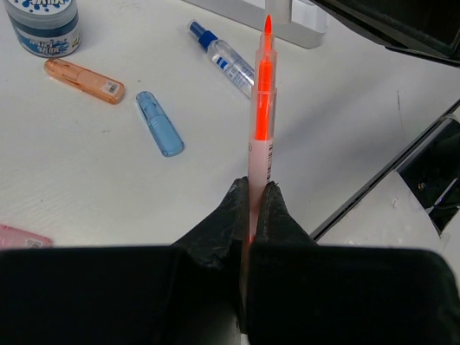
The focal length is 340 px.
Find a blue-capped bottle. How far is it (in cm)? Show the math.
Position in the image: (230, 62)
Edge pixels: (215, 65), (231, 48)
Size in the image = √((231 - 215)² + (65 - 48)²) = 23 px
Actual size ≈ 3.1 cm
Distance = focal length × actual size / size in the image = 340 × 3.1 / 23 = 45.8 cm
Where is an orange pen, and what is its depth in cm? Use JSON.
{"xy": [95, 84], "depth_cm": 38.2}
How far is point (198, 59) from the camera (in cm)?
46.1
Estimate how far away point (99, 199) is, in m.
0.354
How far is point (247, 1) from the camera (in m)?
0.478
